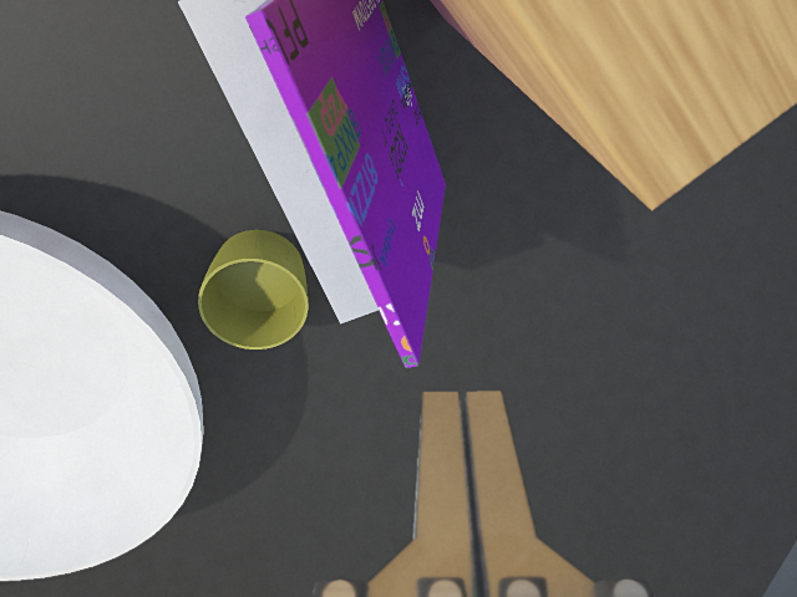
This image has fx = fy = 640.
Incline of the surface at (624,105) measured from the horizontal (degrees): 0
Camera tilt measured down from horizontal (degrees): 58
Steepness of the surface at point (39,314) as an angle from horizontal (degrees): 0
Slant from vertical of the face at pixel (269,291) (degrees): 90
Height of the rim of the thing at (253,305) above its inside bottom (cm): 3
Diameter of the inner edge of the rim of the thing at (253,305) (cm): 5
